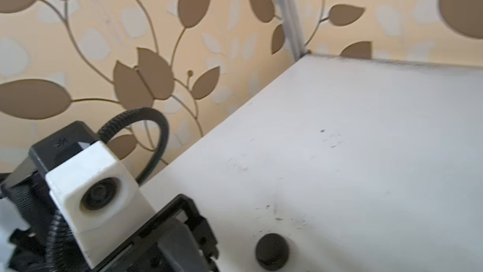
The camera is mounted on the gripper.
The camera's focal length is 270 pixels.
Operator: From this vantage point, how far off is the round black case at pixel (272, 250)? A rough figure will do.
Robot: Roughly 37 centimeters from the viewpoint.
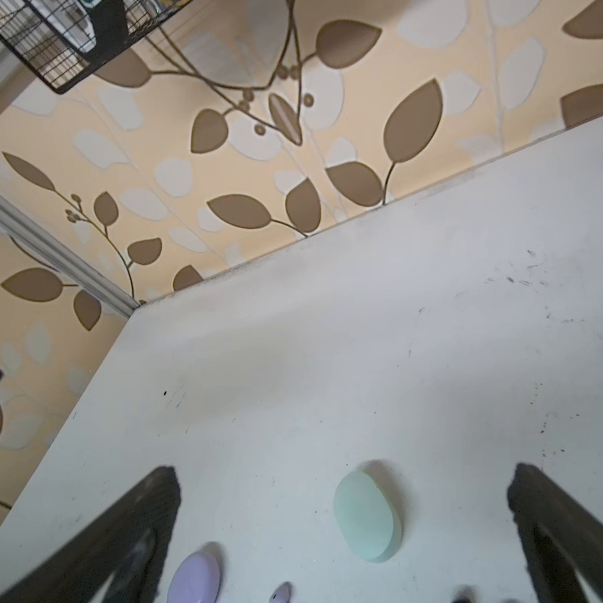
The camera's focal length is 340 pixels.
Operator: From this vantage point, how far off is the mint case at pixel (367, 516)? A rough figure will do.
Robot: Roughly 25 centimeters from the viewpoint.
